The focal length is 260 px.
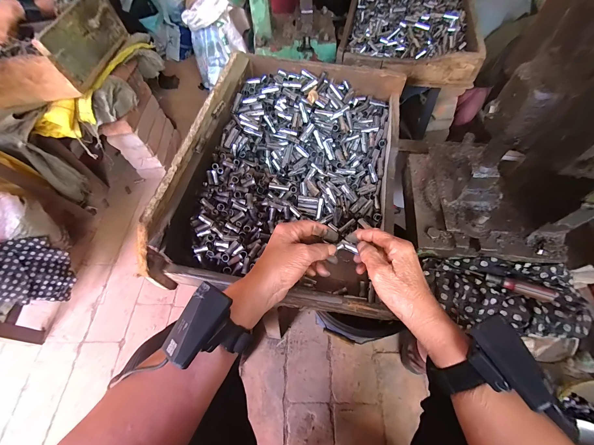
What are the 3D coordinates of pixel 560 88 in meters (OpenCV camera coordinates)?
(0.262, -0.134, 0.260)

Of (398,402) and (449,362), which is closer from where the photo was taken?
(449,362)

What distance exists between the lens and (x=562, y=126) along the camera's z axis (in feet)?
0.841

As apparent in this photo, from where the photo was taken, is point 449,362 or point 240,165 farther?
point 240,165

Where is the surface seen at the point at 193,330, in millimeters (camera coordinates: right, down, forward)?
(-91, 96, 231)

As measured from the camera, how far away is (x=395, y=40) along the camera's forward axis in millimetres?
635

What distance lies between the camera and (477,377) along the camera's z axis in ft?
0.788

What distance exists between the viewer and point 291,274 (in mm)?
300

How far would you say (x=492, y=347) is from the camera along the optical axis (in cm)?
23.1

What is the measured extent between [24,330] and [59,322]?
3.04 inches

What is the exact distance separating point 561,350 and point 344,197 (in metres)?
0.578

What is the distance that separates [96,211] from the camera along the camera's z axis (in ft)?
3.289

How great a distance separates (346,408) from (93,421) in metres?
0.605

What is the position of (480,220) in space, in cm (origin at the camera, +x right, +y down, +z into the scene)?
(27.6, -0.3, 39.3)

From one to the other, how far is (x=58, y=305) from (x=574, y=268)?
1.372 m

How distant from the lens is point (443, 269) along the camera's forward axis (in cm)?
41.9

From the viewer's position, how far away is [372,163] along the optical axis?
515 mm

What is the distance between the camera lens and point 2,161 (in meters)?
0.736

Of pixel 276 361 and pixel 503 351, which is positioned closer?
pixel 503 351

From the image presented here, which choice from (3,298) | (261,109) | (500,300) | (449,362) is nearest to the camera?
(449,362)

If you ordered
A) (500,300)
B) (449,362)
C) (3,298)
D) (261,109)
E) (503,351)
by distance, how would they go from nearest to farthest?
(503,351) < (449,362) < (500,300) < (261,109) < (3,298)

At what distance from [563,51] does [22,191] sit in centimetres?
128.5

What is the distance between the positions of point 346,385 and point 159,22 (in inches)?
72.45
